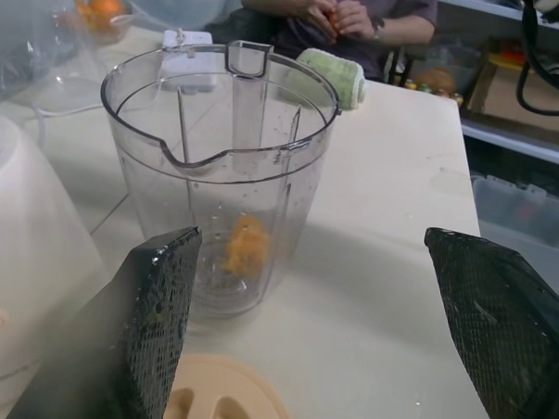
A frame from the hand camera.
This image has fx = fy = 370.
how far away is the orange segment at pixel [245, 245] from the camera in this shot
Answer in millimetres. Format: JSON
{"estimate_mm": 214}
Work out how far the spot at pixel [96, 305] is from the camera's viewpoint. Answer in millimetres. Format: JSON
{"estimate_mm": 61}
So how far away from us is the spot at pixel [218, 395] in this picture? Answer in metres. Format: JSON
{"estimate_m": 0.216}
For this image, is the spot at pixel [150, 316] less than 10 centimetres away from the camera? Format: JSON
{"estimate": true}
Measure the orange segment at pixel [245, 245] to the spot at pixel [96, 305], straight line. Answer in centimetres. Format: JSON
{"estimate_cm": 15.3}
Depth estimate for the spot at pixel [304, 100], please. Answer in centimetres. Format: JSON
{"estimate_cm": 23.0}
